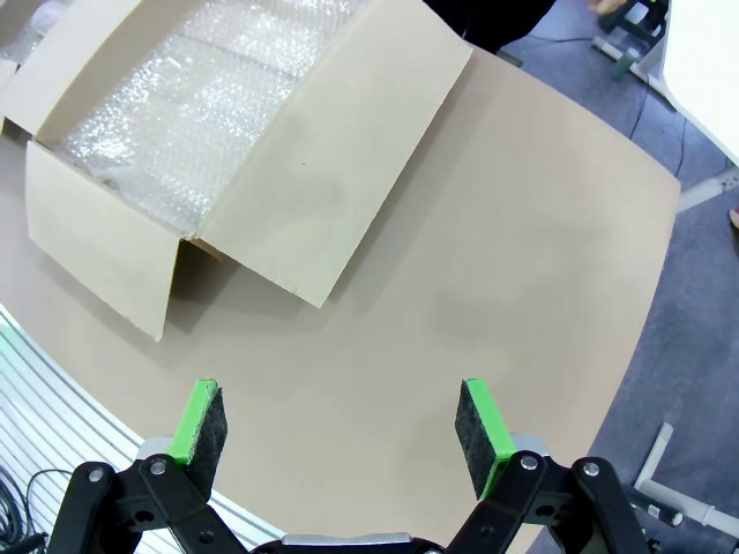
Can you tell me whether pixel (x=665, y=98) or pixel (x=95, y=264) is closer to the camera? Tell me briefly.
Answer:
Comparing how far pixel (x=665, y=98) and pixel (x=95, y=264) are from the camera, the nearer is pixel (x=95, y=264).
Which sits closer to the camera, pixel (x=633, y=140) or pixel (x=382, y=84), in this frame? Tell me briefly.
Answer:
Comparing pixel (x=633, y=140) with pixel (x=382, y=84), the nearer to the camera is pixel (x=382, y=84).
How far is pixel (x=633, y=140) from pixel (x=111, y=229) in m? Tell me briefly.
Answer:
Measured in 3D, the distance from pixel (x=633, y=140) to pixel (x=111, y=229) is 1.768 meters.
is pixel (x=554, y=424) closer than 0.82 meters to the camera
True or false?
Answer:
True.
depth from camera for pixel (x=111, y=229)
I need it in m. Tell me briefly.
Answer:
Pixel (x=111, y=229) lies at roughly 0.326 meters from the camera.
